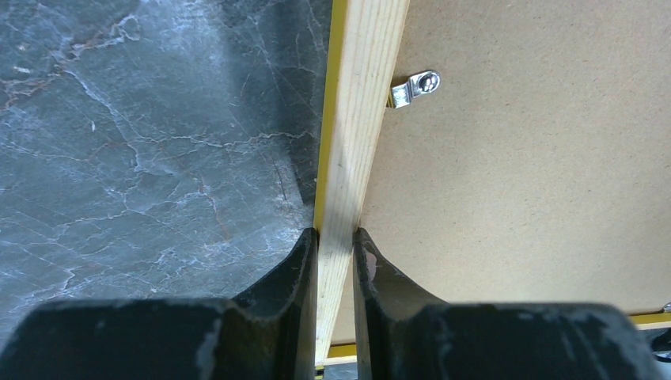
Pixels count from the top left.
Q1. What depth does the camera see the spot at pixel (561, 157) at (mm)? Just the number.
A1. 146

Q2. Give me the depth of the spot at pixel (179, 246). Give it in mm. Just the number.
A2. 160

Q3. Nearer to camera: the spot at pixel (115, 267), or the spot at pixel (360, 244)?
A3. spot at pixel (360, 244)

